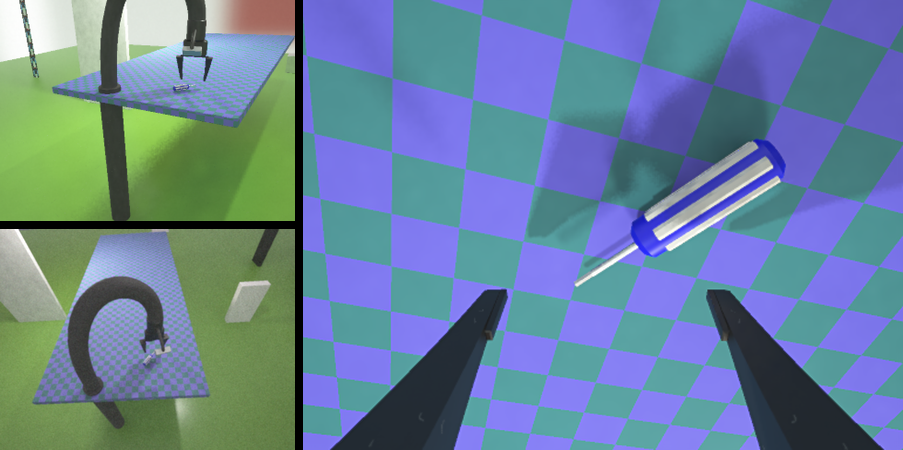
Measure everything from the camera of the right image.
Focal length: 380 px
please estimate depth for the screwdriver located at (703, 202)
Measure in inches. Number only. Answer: 5.8
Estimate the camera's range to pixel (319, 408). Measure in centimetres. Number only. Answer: 23.0
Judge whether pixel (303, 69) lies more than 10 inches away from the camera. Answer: No
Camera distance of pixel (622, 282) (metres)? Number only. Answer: 0.190
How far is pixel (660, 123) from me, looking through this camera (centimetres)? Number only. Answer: 15.2
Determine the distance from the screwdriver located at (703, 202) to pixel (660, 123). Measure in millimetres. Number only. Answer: 36
